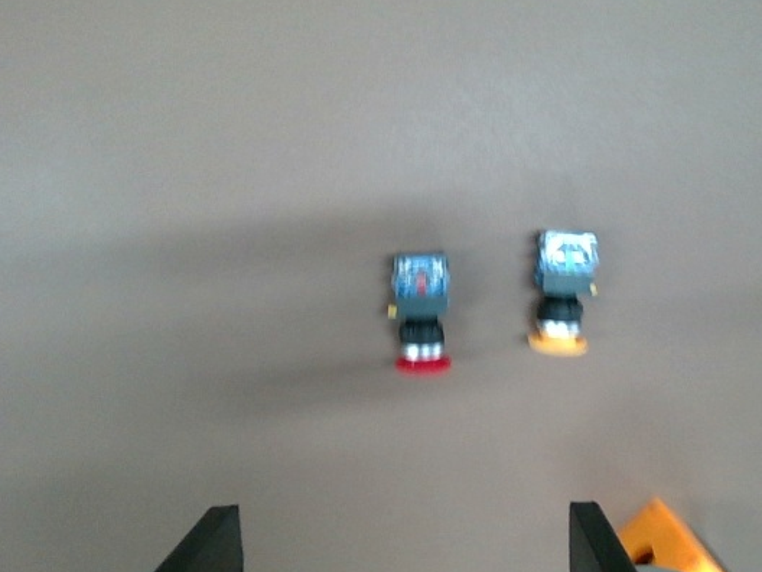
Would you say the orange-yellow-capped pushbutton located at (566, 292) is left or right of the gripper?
right

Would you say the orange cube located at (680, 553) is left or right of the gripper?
right

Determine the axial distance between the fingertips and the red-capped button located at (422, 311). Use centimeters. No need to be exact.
20

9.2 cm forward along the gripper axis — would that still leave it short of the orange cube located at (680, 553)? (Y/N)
Y

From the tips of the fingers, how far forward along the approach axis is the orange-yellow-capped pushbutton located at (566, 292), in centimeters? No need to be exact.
20

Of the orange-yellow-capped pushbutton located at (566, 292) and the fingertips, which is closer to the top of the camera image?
the orange-yellow-capped pushbutton located at (566, 292)

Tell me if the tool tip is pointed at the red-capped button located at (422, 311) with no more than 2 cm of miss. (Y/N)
N

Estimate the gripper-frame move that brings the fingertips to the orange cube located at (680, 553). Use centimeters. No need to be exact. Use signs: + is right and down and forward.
17, 13, 19

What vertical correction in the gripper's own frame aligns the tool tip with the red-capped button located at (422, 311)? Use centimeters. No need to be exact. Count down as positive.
-4

